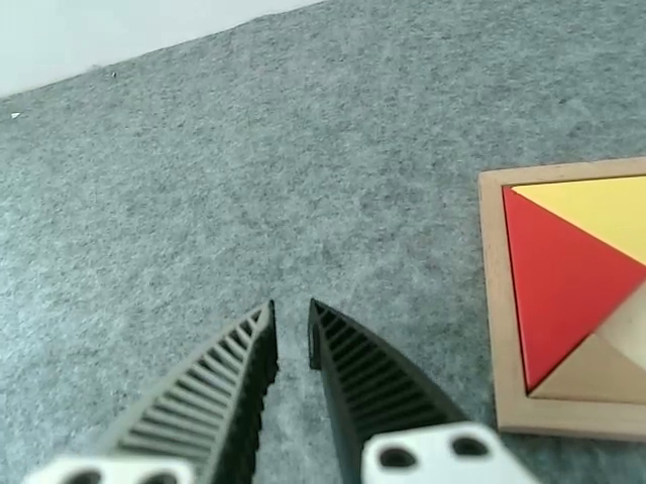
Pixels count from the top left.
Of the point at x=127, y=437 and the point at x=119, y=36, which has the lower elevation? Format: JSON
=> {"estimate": "point at x=119, y=36"}
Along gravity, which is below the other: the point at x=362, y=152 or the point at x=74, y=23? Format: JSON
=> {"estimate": "point at x=362, y=152"}
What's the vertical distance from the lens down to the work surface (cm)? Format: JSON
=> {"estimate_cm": 18.6}
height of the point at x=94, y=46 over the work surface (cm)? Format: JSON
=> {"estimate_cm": 1.8}
